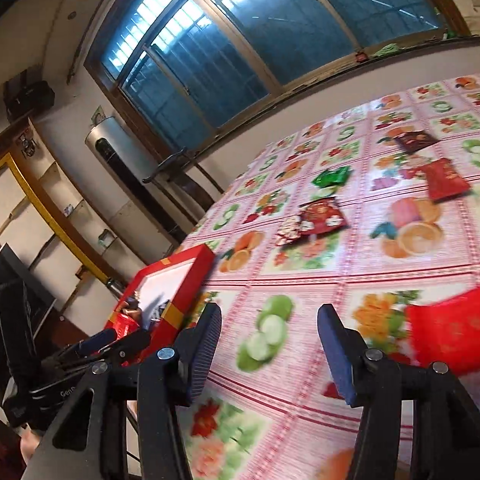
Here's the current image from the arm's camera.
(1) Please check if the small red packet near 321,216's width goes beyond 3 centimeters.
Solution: yes
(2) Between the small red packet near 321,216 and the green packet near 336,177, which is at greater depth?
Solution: the green packet
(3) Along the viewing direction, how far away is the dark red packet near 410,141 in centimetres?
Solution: 27.2 centimeters
